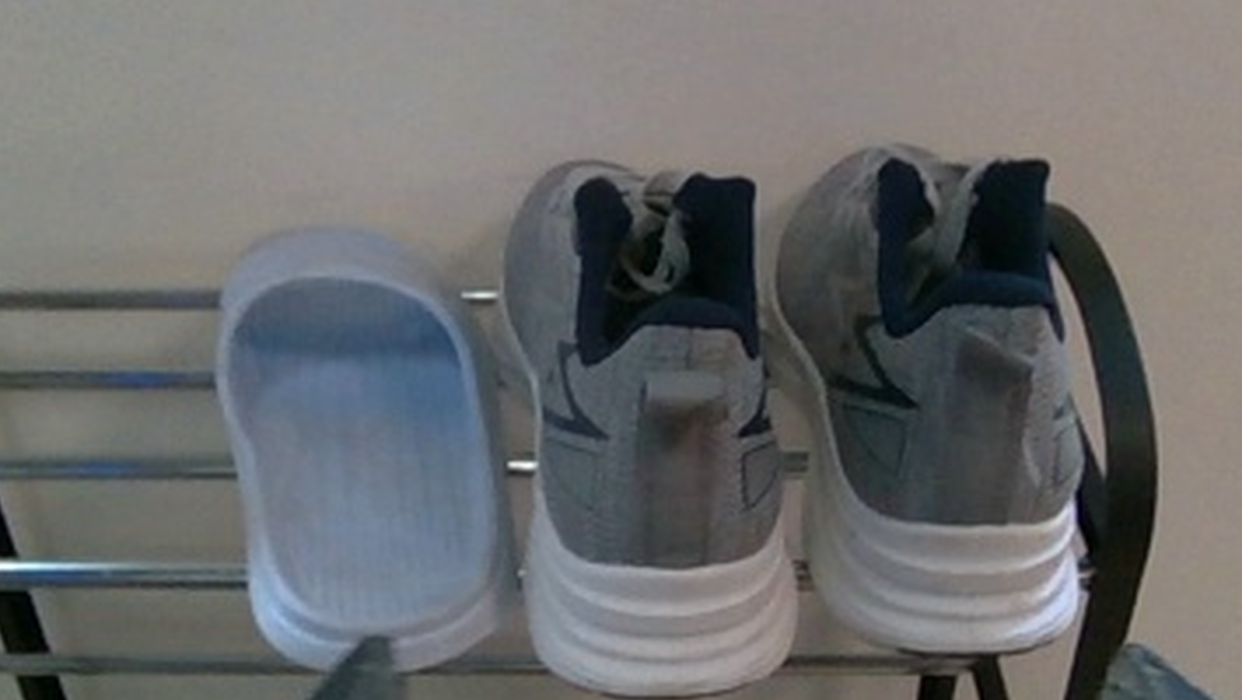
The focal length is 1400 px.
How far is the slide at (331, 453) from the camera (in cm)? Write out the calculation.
Actual span ≈ 8.9 cm
Edge pixels: (236, 469), (499, 427)
Span in the image = √((499 - 236)² + (469 - 427)²) = 266 px
Distance from the camera = focal length × actual span / span in the image = 1400 × 8.9 / 266 = 46.8 cm
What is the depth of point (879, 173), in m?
0.437
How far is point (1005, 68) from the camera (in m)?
0.571
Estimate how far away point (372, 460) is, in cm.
48.0
